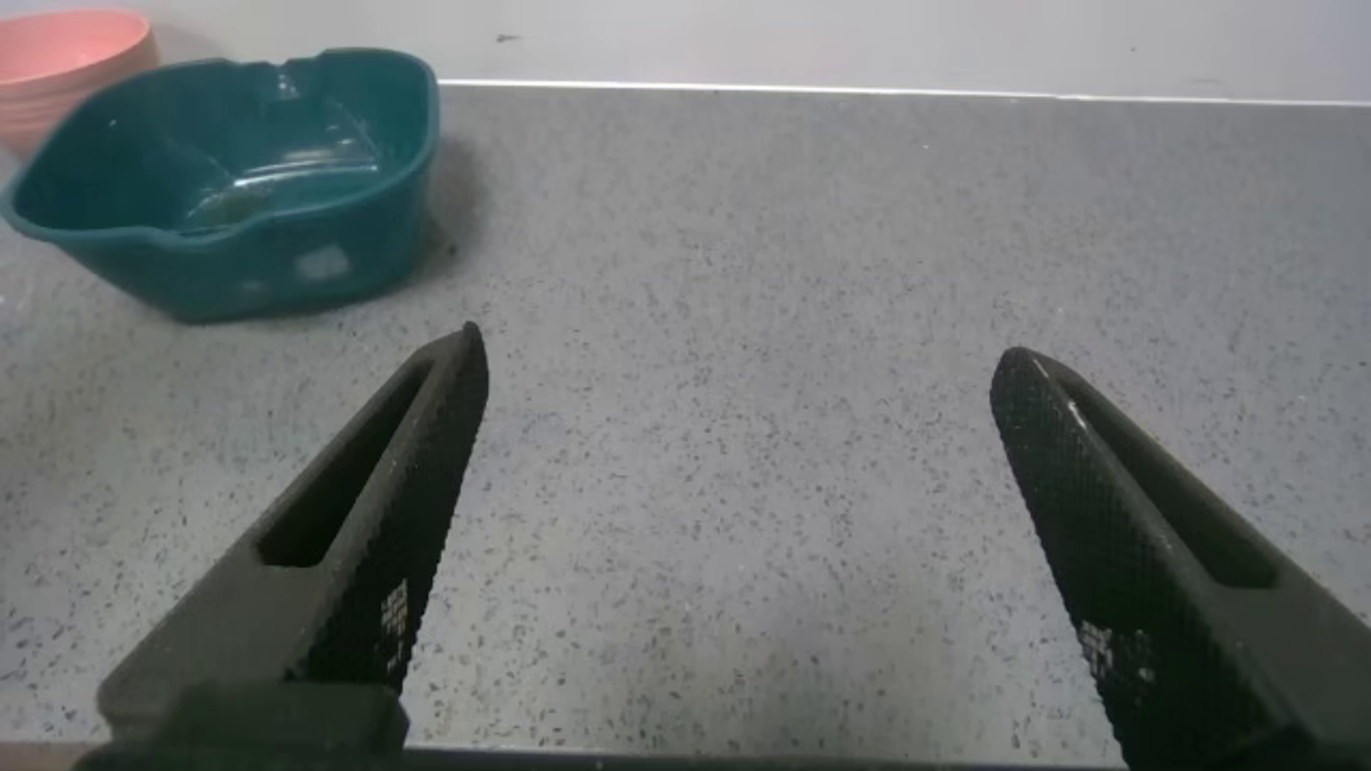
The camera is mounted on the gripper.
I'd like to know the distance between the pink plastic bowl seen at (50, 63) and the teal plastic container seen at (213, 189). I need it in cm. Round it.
About 22 centimeters
